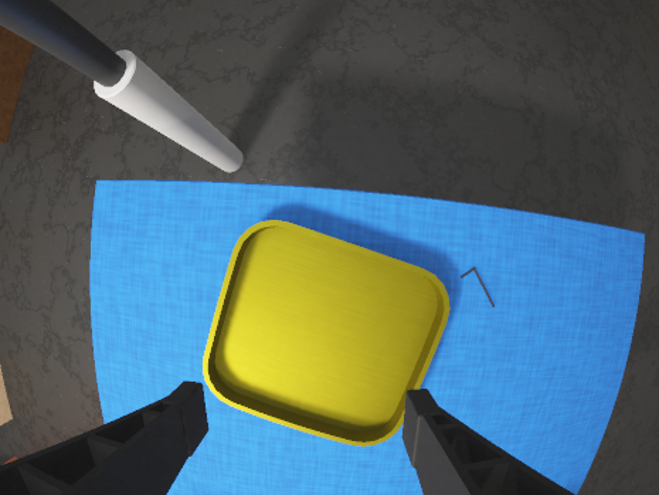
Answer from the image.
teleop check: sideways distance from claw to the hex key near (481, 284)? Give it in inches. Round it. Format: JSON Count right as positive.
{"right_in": 8}
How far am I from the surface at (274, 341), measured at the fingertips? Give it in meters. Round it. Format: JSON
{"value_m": 0.34}
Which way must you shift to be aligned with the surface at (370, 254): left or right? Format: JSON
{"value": "right"}
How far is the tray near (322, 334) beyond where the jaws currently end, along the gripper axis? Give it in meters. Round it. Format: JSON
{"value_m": 0.32}
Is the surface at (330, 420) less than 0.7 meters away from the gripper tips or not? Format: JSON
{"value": true}
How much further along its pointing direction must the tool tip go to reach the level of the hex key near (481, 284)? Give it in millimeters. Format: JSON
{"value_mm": 324}
